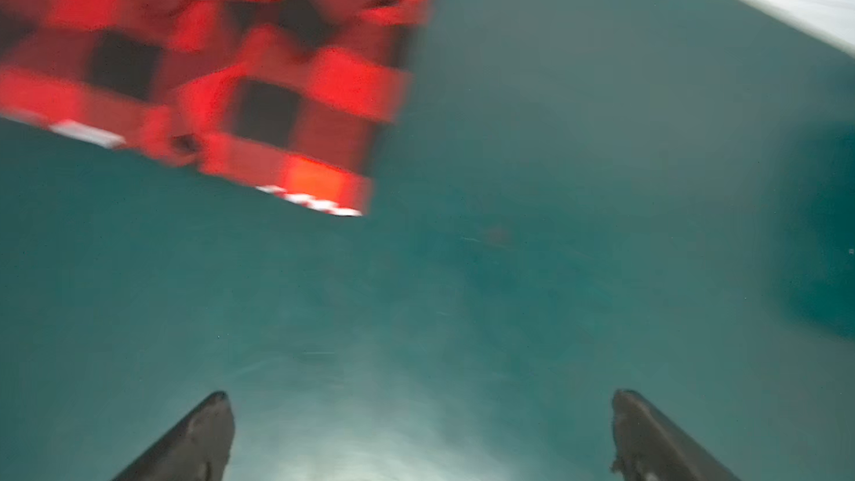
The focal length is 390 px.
TCP correction for the red-and-black shirt near x=184, y=42: Left by 13.8 cm, up by 6.3 cm
TCP to the red-and-black shirt near x=184, y=42 along tool axis: 18.5 cm
